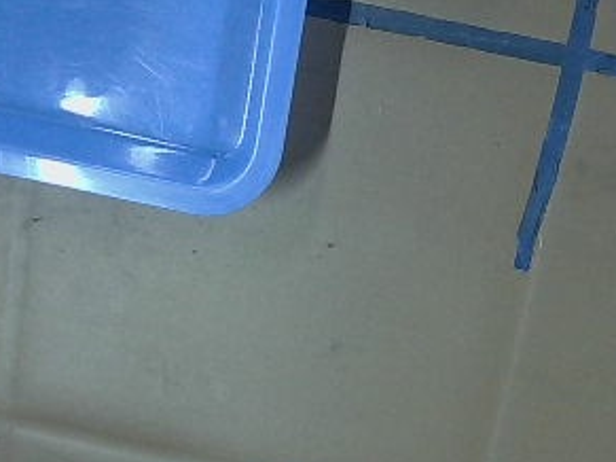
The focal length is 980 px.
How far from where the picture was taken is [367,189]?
0.47m

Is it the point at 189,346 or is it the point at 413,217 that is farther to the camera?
the point at 189,346

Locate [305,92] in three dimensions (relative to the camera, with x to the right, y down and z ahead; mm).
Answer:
(-1, -64, 461)

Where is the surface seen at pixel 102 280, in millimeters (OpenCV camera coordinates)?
(-102, 25, 506)

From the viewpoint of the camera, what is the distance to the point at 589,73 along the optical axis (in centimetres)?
43.2

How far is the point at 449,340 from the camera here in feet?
1.56

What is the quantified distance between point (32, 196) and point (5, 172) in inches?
1.40

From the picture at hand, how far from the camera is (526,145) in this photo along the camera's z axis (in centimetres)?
44.5

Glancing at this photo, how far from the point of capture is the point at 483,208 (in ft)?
1.50

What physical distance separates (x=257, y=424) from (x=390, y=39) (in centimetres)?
20.5

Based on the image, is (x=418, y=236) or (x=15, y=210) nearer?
(x=418, y=236)

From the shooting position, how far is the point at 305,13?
1.483ft

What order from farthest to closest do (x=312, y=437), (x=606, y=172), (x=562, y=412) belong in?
(x=312, y=437) > (x=562, y=412) > (x=606, y=172)

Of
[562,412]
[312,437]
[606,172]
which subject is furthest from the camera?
[312,437]

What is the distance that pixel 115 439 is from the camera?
1.728 ft

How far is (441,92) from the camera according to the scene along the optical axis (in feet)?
1.47

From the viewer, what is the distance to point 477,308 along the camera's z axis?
1.535ft

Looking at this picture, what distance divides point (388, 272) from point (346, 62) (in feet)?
0.33

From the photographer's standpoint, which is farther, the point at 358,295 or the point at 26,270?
the point at 26,270

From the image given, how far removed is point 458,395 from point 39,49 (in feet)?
0.85

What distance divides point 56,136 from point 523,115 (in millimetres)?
220

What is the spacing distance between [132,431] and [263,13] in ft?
0.74

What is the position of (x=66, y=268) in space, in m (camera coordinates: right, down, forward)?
(-0.120, 0.019, 0.509)
